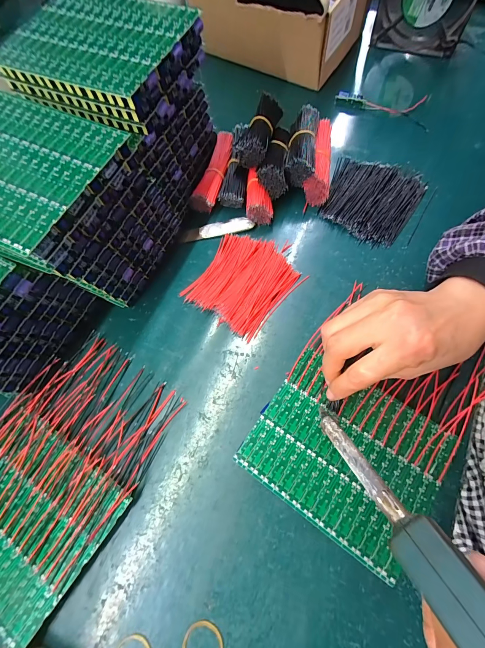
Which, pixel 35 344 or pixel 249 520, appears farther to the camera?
pixel 35 344

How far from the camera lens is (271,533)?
0.234 meters

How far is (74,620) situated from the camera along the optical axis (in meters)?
0.227

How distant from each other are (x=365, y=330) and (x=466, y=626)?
0.157 metres

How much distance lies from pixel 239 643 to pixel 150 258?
0.352 metres

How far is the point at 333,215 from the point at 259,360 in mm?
192

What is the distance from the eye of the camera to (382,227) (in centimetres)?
32.8

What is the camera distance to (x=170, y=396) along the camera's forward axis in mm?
289

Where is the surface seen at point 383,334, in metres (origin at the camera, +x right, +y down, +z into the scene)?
(0.101, 0.008, 0.200)

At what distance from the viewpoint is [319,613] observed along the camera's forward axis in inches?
8.23

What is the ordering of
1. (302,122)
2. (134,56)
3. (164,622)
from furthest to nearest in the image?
(302,122) > (134,56) > (164,622)

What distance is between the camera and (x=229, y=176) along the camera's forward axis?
1.137ft

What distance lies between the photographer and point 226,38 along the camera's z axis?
0.430m

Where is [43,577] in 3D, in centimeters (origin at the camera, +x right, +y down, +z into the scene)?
(-15.8, 20.2, 22.8)

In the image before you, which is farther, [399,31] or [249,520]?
[399,31]

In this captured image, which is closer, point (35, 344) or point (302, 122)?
point (35, 344)

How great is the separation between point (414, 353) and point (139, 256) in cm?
27.3

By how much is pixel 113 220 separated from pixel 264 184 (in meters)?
0.170

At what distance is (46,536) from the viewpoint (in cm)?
24.0

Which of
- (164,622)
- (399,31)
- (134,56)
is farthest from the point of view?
(399,31)

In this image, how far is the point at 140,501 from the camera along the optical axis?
0.830ft

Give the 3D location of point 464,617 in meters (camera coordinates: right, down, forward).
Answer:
(0.098, 0.130, 0.117)

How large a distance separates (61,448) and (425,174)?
19.50 inches
